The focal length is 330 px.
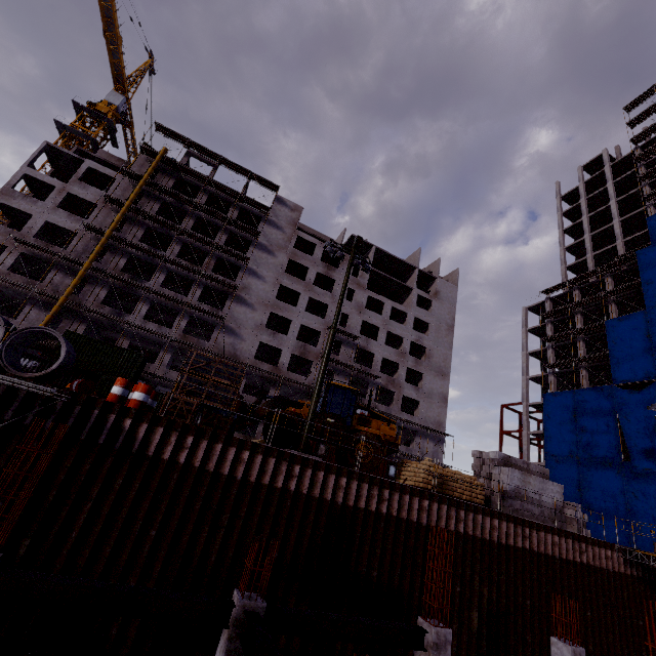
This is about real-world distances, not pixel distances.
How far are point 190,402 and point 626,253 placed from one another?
2244 inches

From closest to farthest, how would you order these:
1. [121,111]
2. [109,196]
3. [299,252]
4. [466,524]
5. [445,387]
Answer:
1. [466,524]
2. [109,196]
3. [299,252]
4. [445,387]
5. [121,111]

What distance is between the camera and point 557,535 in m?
16.2

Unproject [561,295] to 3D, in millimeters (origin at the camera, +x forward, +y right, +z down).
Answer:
(48438, 34436, -4768)

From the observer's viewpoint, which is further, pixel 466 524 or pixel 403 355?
pixel 403 355

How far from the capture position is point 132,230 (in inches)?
1416

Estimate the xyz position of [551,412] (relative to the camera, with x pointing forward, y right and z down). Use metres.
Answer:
(40.94, 27.95, 10.55)

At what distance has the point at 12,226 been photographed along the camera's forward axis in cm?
3528

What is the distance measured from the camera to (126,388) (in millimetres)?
11719

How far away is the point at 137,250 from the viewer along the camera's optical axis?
3531cm

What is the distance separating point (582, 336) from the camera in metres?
41.0

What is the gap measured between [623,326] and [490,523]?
35.4 metres

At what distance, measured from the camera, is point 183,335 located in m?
34.8

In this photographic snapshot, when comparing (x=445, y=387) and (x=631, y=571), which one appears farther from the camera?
(x=445, y=387)

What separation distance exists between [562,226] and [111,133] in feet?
251

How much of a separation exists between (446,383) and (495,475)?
30.1 meters

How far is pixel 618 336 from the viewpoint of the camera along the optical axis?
122 feet

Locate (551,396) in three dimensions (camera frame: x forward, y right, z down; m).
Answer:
(41.72, 28.49, 8.67)

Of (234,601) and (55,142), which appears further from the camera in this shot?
(55,142)

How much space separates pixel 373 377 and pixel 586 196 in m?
53.6

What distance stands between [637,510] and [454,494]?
1115 inches

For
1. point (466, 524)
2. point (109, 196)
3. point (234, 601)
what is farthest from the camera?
point (109, 196)

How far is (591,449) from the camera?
116 feet
